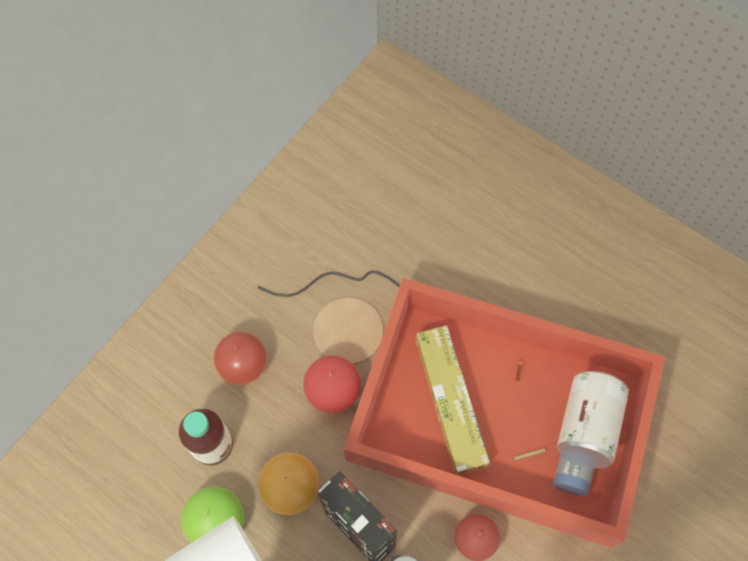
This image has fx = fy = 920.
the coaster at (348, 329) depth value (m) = 1.37
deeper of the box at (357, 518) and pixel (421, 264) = pixel (421, 264)
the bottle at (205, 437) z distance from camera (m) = 1.20
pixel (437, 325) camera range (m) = 1.37
